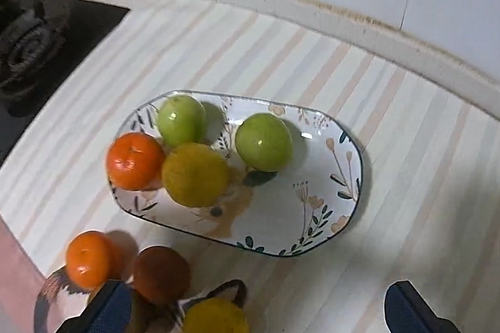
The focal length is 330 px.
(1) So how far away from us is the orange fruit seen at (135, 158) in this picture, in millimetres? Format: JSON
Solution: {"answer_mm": 317}
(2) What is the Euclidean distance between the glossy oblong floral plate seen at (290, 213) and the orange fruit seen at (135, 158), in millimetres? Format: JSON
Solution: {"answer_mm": 164}
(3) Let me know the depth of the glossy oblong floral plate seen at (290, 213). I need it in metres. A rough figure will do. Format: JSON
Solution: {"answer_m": 0.33}
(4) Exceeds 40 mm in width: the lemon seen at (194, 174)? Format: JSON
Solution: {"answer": true}
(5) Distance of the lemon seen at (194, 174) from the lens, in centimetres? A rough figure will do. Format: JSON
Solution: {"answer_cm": 30}
